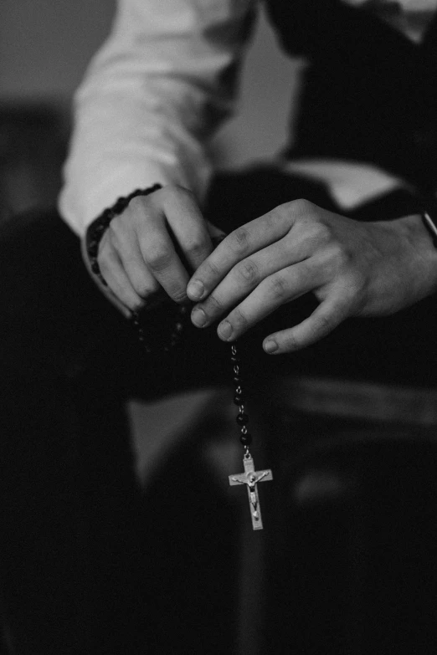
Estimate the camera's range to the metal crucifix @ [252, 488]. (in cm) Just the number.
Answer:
52.4
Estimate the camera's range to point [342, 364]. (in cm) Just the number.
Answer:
62.6
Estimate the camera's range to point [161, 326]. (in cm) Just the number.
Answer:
56.0
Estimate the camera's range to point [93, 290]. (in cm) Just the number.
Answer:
60.9
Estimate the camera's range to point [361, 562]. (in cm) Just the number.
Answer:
69.7
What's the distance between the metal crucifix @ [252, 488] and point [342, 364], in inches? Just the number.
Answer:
5.4
